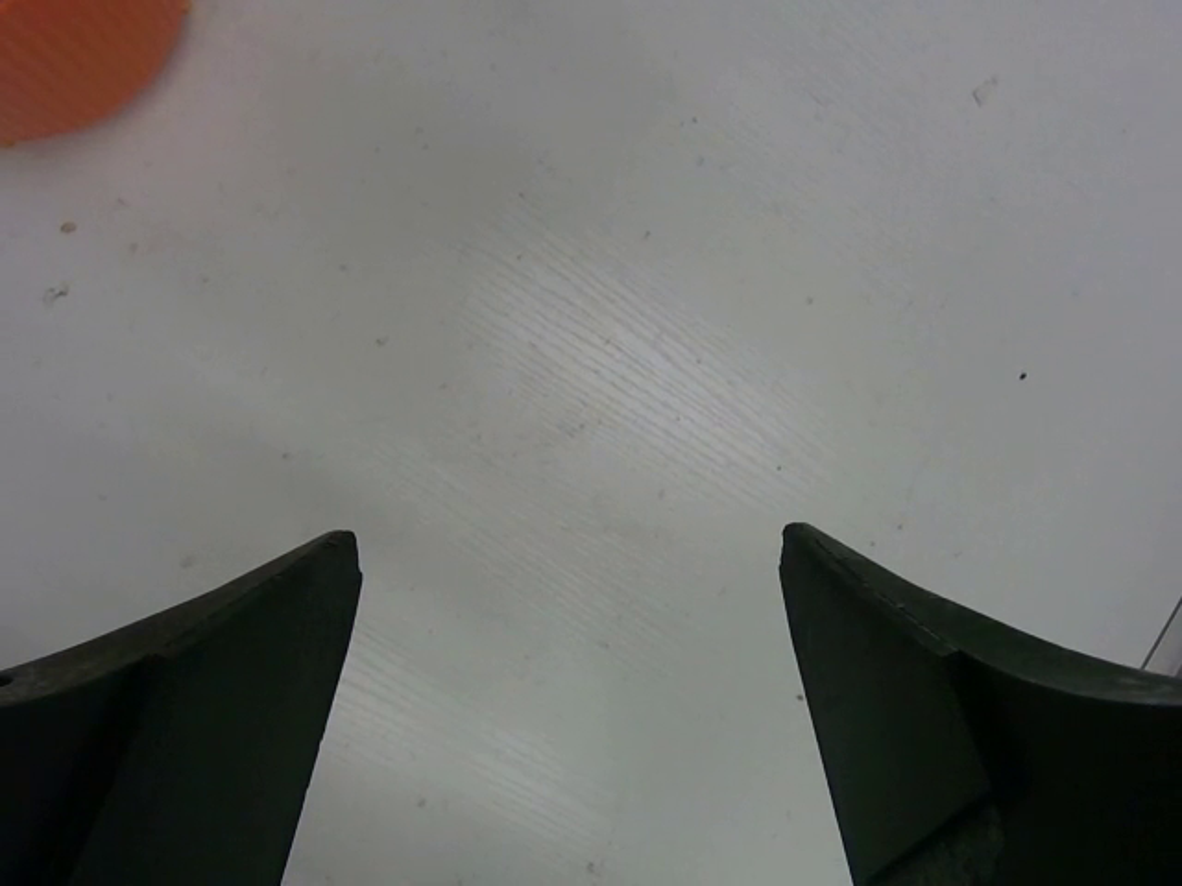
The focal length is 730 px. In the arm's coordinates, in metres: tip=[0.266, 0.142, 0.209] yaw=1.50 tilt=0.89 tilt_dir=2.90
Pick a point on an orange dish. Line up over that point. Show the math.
Orange dish: pixel (76, 56)
Where the gripper would land: (499, 492)
Error right in the image ≈ -0.142 m
Error up in the image ≈ 0.149 m
Image right, in the arm's axes = (cos(yaw), sin(yaw)) = (cos(1.50), sin(1.50)) = (0.071, 0.997)
Image up, in the arm's axes = (-sin(yaw), cos(yaw)) = (-0.997, 0.071)
Move = error right * image right + error up * image up = -0.142 * (0.071, 0.997) + 0.149 * (-0.997, 0.071) = (-0.159, -0.131) m
New position = tip + move = (0.266, 0.142) + (-0.159, -0.131) = (0.107, 0.011) m
Length of the move = sqrt((-0.159)^2 + (-0.131)^2) = 0.206 m
Lined up to begin with (within 0.02 m)? 0.206 >= 0.02, so no
